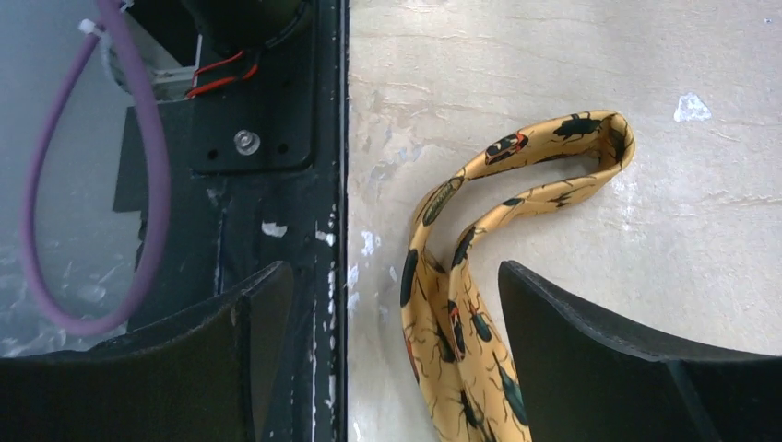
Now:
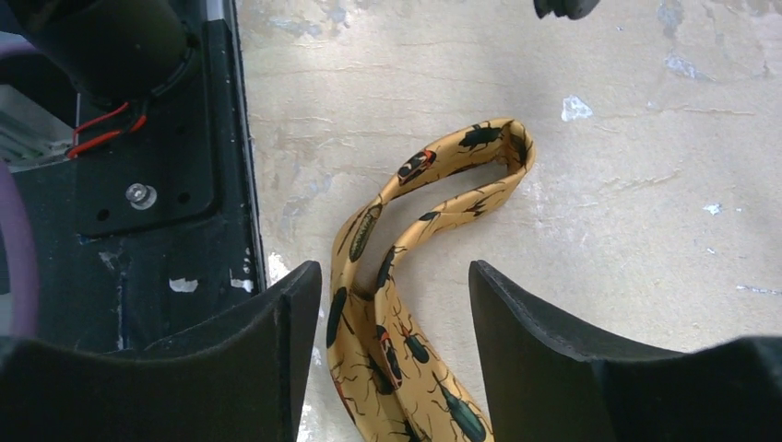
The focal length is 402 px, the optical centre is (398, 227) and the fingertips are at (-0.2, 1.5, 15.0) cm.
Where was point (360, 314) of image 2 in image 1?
[431, 283]
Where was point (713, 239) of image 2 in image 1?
out of view
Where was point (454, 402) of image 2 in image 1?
[508, 384]
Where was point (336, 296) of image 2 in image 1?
[408, 258]
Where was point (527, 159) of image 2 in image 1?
[623, 157]
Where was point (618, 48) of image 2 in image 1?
[759, 44]
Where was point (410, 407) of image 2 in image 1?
[469, 380]
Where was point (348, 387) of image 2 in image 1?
[417, 347]
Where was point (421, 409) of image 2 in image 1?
[479, 384]
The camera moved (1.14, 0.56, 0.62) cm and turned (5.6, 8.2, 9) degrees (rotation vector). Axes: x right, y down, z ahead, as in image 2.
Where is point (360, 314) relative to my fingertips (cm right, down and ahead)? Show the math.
In image 1: (431, 283)
Lens distortion: small
Corrected for the turn = (431, 283) rotated by (-5.6, -8.2, -9) degrees = (385, 322)
Parallax in x = 385 - 360 = 25 px
Pixels from centre = 385 - 398 = -13 px
Depth = (focal length · move right - pixels from centre · move ahead) / parallax = (402 · 1.14 - (-13) · 0.62) / 25 = (458.28 - (-8.06)) / 25 = 466.34 / 25 = 18.7 cm
Right of the camera = (x - centre x) · depth / focal length = (360 - 398) · 18.7 / 402 = -1.8 cm
Down from the camera = (y - centre y) · depth / focal length = (314 - 227) · 18.7 / 402 = 4.0 cm
Offset = (right, down, depth) - fingertips = (-1.8, 4.0, 18.7) - (-0.2, 1.5, 15.0) = (-1.6, 2.5, 3.7) cm
Is that point where the fingertips would close? no
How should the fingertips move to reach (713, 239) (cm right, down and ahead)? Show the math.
In image 1: out of view, so can't triangulate
Depth by eye ≈ 19.3 cm
Right of the camera ≈ 15.4 cm
Down from the camera ≈ 0.6 cm
Offset = (right, down, depth) - fingertips = (15.4, 0.6, 19.3) - (-0.2, 1.5, 15.0) = (15.6, -0.9, 4.3) cm
Is that point where the fingertips would close? no
